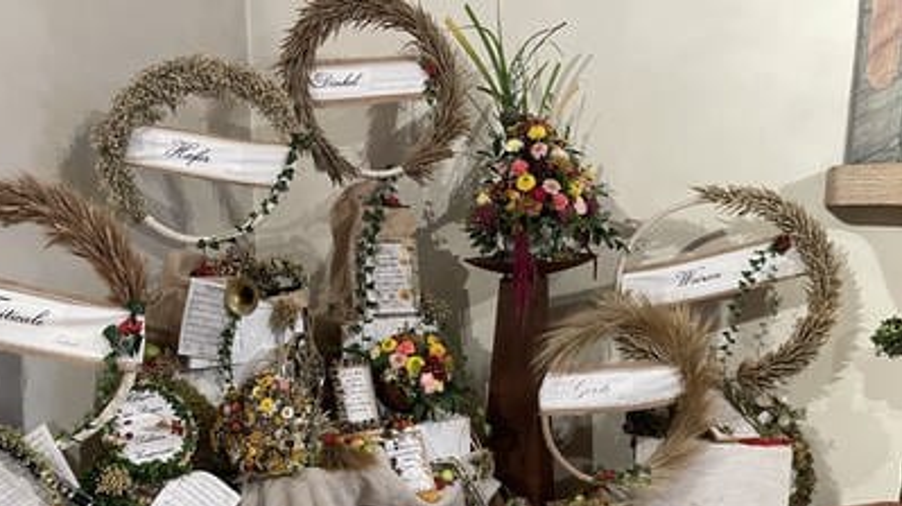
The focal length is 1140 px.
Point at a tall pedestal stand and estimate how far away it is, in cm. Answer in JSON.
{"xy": [521, 385], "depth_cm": 390.1}
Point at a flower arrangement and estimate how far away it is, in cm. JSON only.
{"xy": [532, 159], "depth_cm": 375.3}
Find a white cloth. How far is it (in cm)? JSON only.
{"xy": [3, 315], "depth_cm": 303.9}
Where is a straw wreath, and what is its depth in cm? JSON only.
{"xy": [37, 211], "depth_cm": 307.1}
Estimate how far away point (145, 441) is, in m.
3.290
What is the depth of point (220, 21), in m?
4.806
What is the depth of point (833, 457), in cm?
402.6
